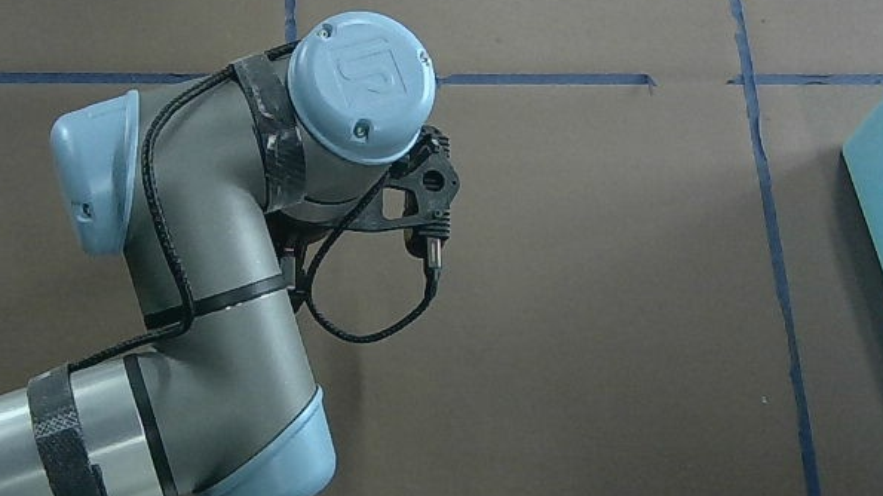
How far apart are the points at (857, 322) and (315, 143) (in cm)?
53.8
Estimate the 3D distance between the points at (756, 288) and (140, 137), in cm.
55.9
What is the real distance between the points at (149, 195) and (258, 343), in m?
0.090
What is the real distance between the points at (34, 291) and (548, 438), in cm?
41.7
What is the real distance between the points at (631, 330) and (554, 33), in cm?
27.3
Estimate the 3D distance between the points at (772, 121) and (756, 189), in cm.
7.0
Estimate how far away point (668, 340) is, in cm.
82.2
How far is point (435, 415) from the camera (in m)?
0.796
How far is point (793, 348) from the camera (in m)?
0.820
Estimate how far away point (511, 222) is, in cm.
85.5
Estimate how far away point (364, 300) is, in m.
0.828
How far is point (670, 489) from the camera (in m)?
0.782
